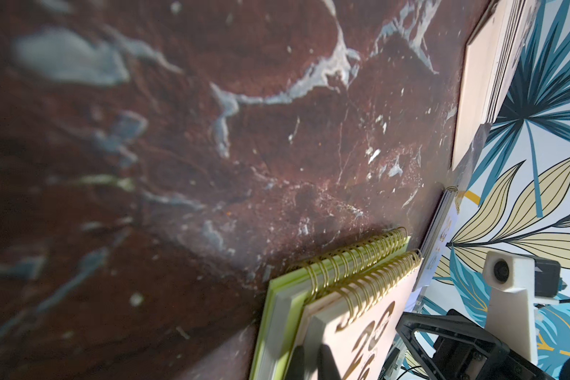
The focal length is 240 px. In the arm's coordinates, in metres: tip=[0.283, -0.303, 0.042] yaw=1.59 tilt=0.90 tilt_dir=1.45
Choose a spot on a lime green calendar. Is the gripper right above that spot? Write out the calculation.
Lime green calendar: pixel (262, 350)
Where the gripper would land: (311, 354)
Offset right in the image ≈ -0.009 m
Offset up in the image ≈ -0.005 m
Image right, in the arm's axes = (cos(yaw), sin(yaw)) = (cos(1.59), sin(1.59)) = (-0.019, 1.000)
Image up, in the arm's axes = (-sin(yaw), cos(yaw)) = (-1.000, -0.019)
Move = offset right × image right + offset up × image up = -0.009 × (-0.019, 1.000) + (-0.005) × (-1.000, -0.019) = (0.005, -0.009) m
Target = tip + move = (0.283, -0.303) + (0.005, -0.009) = (0.288, -0.312) m
Length of the move = √(0.005² + (-0.009)²) = 0.010 m
Lined up (within 0.02 m)? 0.010 < 0.02, so yes
